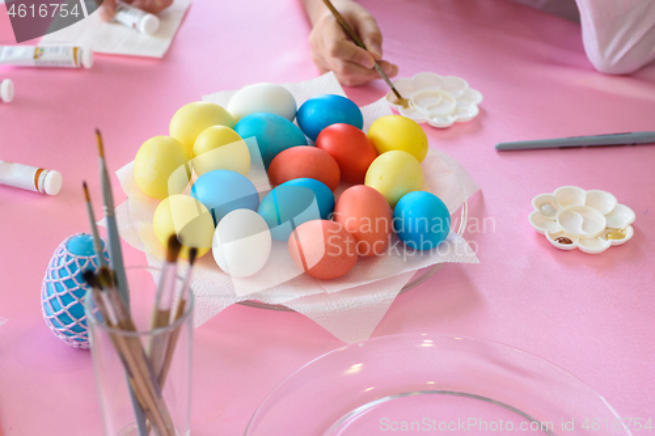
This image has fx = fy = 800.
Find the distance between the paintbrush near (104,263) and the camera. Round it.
around 39 centimetres
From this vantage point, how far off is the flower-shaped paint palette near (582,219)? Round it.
around 65 centimetres
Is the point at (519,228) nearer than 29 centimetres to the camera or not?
no
